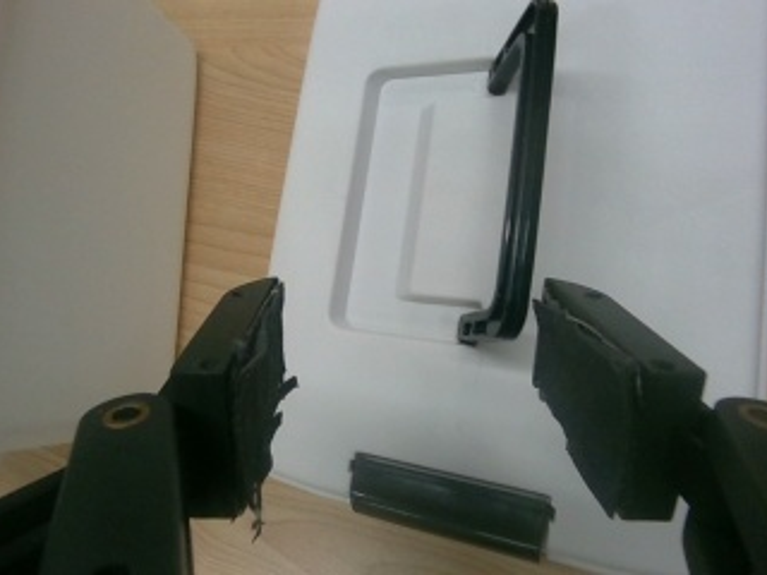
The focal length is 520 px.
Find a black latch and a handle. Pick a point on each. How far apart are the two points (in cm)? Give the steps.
Black latch: pixel (451, 487), depth ≈ 17.7 cm
Handle: pixel (521, 180), depth ≈ 14.9 cm
Difference across the image ≈ 10.0 cm
Depth difference = 17.7 − 14.9 = 2.8 cm
Distance = √(difference across the image² + depth difference²) = √(10.0² + 2.8²) = 10.4 cm
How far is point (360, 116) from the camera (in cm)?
21.9
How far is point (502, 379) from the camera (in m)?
0.177
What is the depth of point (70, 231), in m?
0.207
